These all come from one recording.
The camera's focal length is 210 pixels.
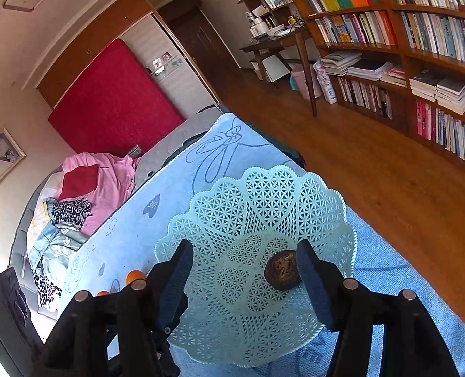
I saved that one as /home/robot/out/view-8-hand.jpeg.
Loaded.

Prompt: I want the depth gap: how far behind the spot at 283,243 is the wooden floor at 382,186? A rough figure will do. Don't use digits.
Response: Twenty-six inches

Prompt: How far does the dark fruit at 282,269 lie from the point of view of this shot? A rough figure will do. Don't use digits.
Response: Seven inches

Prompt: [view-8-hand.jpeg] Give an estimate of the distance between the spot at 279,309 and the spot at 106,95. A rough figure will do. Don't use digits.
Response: One hundred thirty-one inches

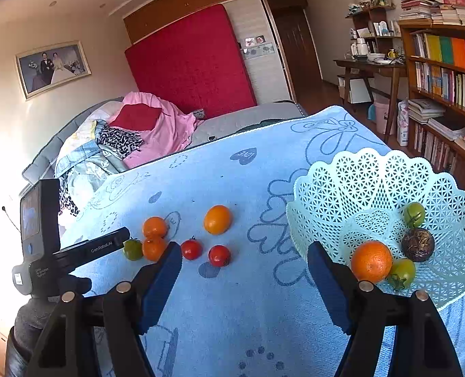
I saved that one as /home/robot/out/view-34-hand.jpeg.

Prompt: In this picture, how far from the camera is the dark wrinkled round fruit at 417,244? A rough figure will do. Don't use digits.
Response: Five inches

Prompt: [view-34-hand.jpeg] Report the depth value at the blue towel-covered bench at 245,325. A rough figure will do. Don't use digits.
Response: Seven inches

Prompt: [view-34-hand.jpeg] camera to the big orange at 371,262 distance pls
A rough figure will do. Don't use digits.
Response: Five inches

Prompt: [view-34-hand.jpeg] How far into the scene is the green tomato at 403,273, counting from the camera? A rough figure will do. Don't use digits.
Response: Five inches

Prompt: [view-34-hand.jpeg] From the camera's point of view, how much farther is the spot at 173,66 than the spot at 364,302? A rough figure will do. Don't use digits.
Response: One hundred six inches

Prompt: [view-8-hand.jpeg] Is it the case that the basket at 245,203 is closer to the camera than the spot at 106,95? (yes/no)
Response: Yes

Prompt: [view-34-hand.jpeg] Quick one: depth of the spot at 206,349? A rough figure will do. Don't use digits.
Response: Six inches

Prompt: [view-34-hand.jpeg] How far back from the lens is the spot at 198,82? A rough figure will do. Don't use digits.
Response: One hundred eleven inches

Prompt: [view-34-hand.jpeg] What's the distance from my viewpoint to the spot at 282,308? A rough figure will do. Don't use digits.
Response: Seven inches

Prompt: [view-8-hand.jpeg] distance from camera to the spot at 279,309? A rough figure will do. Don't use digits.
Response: Seven inches

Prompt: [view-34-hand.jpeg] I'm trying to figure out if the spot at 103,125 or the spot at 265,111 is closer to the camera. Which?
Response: The spot at 103,125

